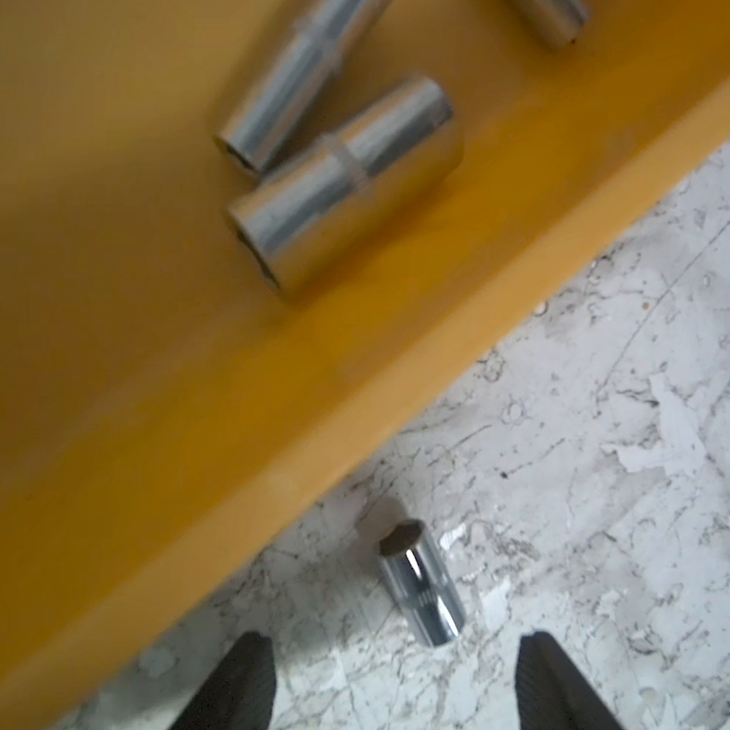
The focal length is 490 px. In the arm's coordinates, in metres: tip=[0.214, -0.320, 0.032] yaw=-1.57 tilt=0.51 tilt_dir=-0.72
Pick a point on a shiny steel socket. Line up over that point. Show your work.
Shiny steel socket: at (369, 165)
Where the gripper would land: (352, 597)
Gap right in the image: about -0.003 m
Gap up in the image: about 0.085 m
Image right, in the arm's axes = (cos(yaw), sin(yaw)) = (cos(-1.57), sin(-1.57)) = (0.001, -1.000)
Image up, in the arm's axes = (-sin(yaw), cos(yaw)) = (1.000, 0.001)
Move = gap right * image right + gap up * image up = -0.003 * (0.001, -1.000) + 0.085 * (1.000, 0.001) = (0.085, 0.003) m
New position = tip + move = (0.214, -0.320) + (0.085, 0.003) = (0.299, -0.317) m
Length of the move = sqrt(0.085^2 + 0.003^2) = 0.085 m
Lined up before moving (within 0.02 m)? 0.085 >= 0.02, so no
